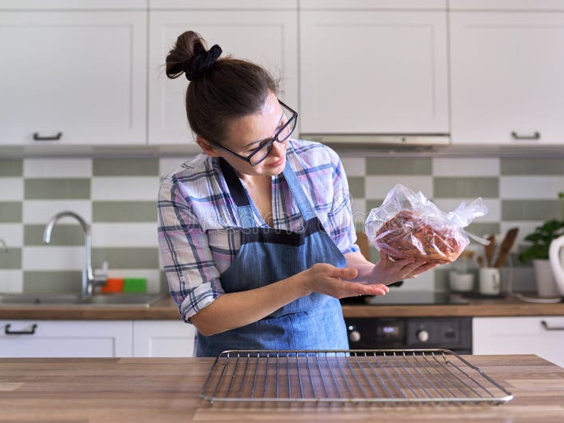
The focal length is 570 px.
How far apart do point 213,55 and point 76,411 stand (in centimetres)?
77

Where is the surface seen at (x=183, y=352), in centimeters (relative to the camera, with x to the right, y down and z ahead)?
(-38, 55, 222)

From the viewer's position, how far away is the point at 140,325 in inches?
87.1

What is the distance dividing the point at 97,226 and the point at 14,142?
1.80 feet

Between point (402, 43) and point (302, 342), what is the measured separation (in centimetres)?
154

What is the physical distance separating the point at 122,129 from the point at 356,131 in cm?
99

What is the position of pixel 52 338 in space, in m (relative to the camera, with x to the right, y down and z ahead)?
(-0.88, 0.49, 2.23)

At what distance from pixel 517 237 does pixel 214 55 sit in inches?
80.8

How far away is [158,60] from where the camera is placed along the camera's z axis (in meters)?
2.46

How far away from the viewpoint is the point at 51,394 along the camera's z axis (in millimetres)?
962

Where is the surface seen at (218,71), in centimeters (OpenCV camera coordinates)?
(-14, -30, 125)

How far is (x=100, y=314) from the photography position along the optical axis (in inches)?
86.6

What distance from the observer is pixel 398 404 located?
34.6 inches

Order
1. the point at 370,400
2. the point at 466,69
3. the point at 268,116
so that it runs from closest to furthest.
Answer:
the point at 370,400 < the point at 268,116 < the point at 466,69

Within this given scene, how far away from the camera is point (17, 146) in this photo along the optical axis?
2507 millimetres

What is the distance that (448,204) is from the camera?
9.17ft

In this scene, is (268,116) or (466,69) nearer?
(268,116)

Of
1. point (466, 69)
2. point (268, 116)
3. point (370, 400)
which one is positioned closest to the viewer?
point (370, 400)

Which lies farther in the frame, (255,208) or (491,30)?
(491,30)

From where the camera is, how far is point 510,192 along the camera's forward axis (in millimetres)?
2788

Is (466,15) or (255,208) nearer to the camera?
(255,208)

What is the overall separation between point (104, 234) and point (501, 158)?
1971 millimetres

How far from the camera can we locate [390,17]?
2.44 meters
